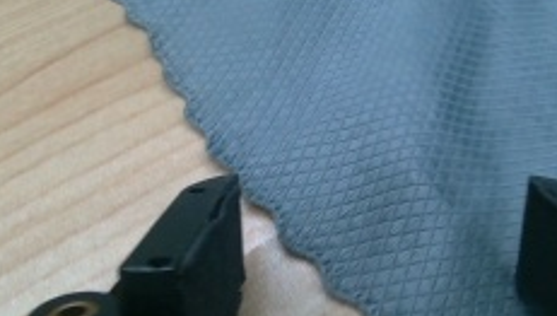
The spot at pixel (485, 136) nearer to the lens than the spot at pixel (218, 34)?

yes

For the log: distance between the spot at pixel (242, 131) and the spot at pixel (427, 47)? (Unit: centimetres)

approx. 5.2 cm

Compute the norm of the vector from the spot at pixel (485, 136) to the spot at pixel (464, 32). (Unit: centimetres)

approx. 3.1 cm

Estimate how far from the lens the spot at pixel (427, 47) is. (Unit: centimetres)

approx. 13.1 cm

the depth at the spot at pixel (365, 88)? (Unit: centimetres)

approx. 12.9 cm

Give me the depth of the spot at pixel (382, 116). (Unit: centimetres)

approx. 12.4 cm

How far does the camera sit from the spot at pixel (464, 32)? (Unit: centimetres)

approx. 13.3 cm

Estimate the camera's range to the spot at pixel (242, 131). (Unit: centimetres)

approx. 12.7 cm

